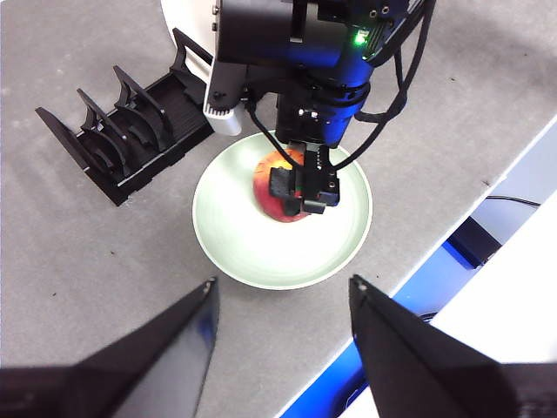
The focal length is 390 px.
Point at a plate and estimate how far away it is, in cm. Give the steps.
Pixel: (262, 252)
Edges: (195, 191), (362, 242)
Size in pixels = √((362 - 195)² + (242 - 191)²) = 175 px
True size ≈ 19.8 cm
Distance = focal length × true size / size in pixels = 390 × 19.8 / 175 = 44.1 cm
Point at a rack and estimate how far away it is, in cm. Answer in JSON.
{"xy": [131, 122], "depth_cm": 51.8}
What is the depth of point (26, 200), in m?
0.50
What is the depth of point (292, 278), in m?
0.42
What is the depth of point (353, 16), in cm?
23.8
